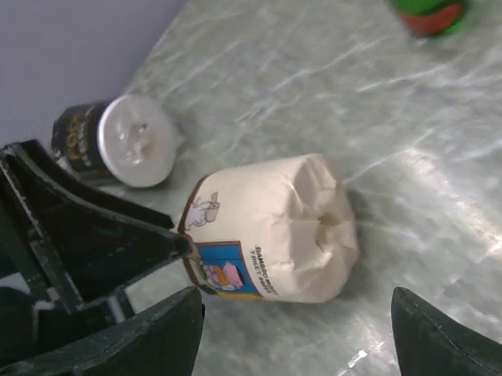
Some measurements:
- To slide the can at (121, 140) away from the green bottle at (430, 18), which way should I push it, right or left, from the camera's view? Return JSON.
- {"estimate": "left"}
- If the arm slides the can at (121, 140) to the right in the image, does that move it away from or toward the green bottle at (430, 18)? Return JSON.
- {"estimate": "toward"}
- If you rotated this photo by 180 degrees, would the can at (121, 140) be the lower of the two, compared with the green bottle at (430, 18)? Return JSON.
- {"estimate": "no"}
